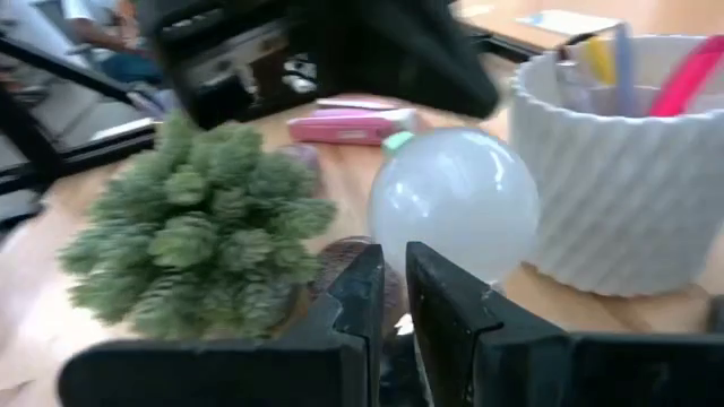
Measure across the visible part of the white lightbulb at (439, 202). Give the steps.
True size ≈ 5.8 cm
Edge pixels: (371, 198), (538, 209)
Size in the image = √((538 − 371)² + (209 − 198)²) = 167 px
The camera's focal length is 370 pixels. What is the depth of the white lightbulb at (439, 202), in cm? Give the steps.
Distance from the camera = focal length × true size / size in the image = 370 × 5.8 / 167 = 12.9 cm
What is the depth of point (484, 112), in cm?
14.0
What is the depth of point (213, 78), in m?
0.140
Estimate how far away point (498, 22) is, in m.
0.766
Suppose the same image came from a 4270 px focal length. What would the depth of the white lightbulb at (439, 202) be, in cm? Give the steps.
Distance from the camera = focal length × true size / size in the image = 4270 × 5.8 / 167 = 148.3 cm
